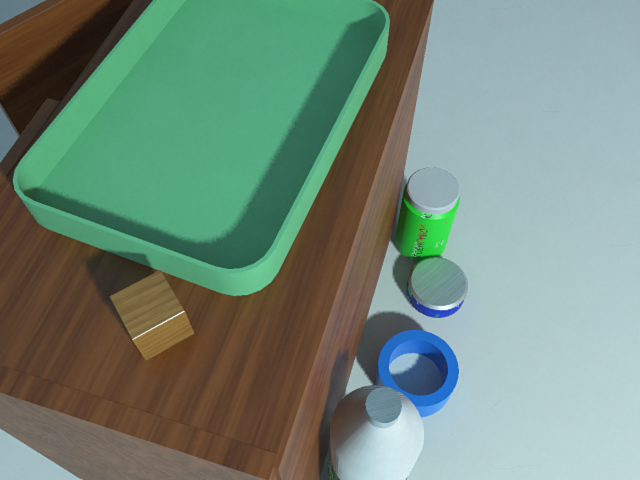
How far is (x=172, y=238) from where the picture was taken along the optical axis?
0.48 m

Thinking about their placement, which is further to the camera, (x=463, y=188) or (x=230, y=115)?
(x=463, y=188)

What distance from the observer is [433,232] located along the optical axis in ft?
2.88

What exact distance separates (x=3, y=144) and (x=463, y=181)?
779 millimetres

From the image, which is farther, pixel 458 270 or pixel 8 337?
pixel 458 270

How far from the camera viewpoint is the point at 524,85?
114.8 centimetres

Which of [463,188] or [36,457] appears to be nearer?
[36,457]

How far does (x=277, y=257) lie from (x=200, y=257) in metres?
0.06

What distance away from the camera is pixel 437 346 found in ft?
2.73

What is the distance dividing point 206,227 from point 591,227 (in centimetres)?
71.3

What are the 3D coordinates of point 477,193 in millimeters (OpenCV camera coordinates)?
(254, -75, 1022)

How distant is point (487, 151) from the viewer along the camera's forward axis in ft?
3.50

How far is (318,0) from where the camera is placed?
1.975 feet

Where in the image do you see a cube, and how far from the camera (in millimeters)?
[152, 315], 412 millimeters

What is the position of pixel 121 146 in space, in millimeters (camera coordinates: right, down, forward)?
(-167, -78, 532)

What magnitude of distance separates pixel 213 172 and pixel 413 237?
0.45 meters

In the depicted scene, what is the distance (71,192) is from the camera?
507 millimetres

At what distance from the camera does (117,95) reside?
56.2 centimetres
